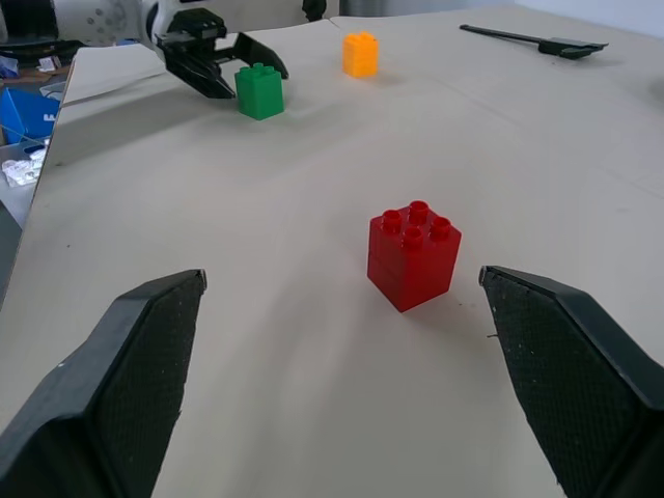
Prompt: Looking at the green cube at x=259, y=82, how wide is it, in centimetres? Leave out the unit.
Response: 4.0

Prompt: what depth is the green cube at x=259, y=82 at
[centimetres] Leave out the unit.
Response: 36.4

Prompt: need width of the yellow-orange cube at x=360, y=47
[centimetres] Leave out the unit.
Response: 4.1

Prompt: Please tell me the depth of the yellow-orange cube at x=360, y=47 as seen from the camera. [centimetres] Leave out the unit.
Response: 45.5

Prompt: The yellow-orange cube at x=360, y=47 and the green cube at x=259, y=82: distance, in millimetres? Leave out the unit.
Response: 154

